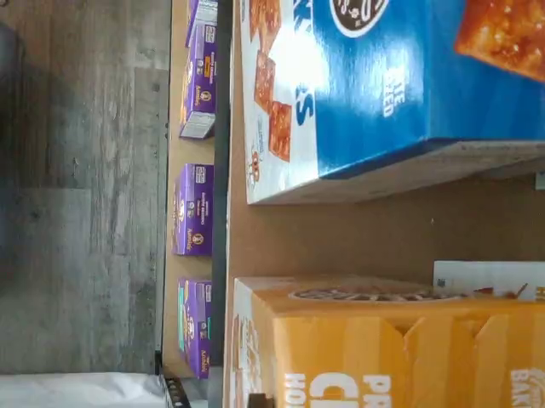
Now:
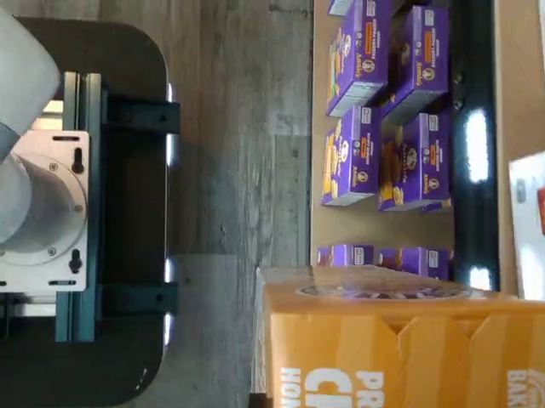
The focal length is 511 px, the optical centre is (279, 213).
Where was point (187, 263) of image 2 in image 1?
[36, 198]
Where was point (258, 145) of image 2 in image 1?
[116, 77]
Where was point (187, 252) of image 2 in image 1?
[36, 185]
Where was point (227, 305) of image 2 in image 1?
[80, 241]
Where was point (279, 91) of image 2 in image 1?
[140, 22]
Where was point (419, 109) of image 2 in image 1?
hidden
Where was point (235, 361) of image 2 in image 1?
[88, 298]
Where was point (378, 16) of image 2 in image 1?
out of view
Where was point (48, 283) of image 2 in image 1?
out of view
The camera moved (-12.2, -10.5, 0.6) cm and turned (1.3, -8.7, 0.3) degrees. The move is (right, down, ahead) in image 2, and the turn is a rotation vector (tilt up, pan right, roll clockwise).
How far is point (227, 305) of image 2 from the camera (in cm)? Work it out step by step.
Same point in image 1: (80, 241)
Lens distortion: small
Without the rotation = (80, 241) rotated by (-1.3, 8.7, -0.3) degrees = (165, 252)
Shift in x = 165 − 227 = -62 px
Pixels from centre = 165 − 279 = -114 px
Depth = (focal length × move right − pixels from centre × move ahead) ÷ shift = (511 × (-12.2) − (-114) × 0.6) ÷ (-62) = (-6234.2 − (-68.4)) ÷ (-62) = -6165.8 ÷ (-62) = 99.4 cm
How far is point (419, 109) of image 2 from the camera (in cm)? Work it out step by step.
Same point in image 1: hidden, so can't triangulate
Estimated depth ≈ 91.8 cm
